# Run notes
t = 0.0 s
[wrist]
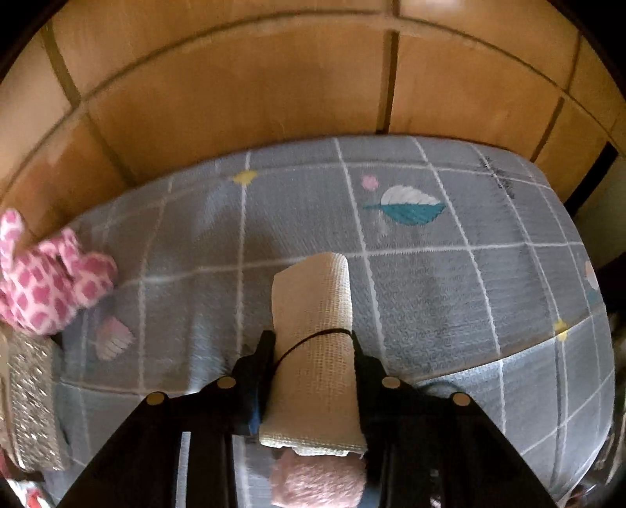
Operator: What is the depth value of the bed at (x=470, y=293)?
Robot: 17.4 cm
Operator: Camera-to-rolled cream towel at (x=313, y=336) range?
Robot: 10.3 cm
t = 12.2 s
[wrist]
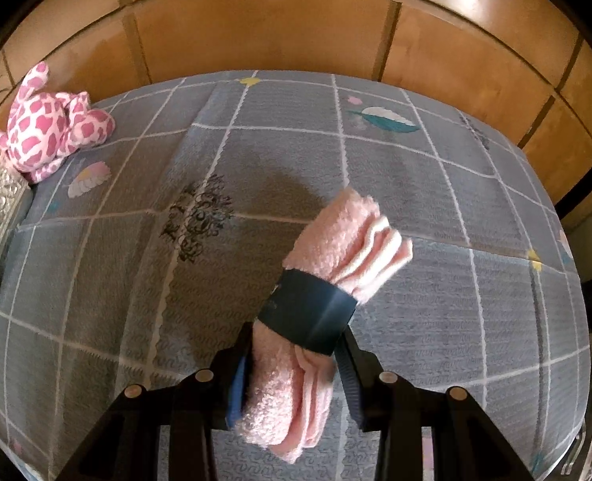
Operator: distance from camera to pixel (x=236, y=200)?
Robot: 16.6 cm
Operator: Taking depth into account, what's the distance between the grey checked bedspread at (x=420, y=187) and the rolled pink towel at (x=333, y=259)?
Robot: 13.5 cm
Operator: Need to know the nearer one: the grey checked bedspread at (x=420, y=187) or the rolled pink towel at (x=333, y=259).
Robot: The rolled pink towel
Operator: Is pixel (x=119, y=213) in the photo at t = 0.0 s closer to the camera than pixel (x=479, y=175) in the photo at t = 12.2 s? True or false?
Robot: False
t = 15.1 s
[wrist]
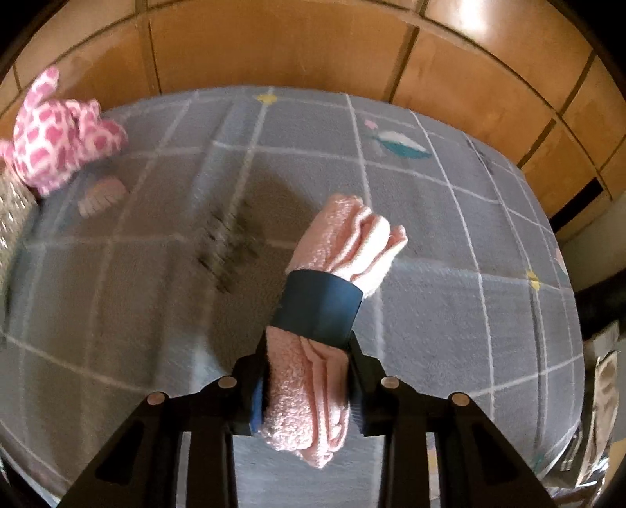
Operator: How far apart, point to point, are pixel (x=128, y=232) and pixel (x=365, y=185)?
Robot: 20.2 cm
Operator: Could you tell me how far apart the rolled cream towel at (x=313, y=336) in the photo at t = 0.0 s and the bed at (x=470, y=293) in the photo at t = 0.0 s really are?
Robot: 15.5 cm
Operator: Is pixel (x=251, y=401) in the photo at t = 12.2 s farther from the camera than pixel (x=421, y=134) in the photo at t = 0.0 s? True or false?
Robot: False
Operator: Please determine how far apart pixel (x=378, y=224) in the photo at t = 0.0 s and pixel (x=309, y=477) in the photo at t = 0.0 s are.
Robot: 20.4 cm
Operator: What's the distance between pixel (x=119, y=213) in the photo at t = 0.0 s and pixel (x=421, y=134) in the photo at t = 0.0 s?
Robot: 45.2 cm
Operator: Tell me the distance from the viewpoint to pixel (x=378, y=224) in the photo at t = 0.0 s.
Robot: 20.9 cm
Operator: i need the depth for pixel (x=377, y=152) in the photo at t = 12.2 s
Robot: 20.5 cm
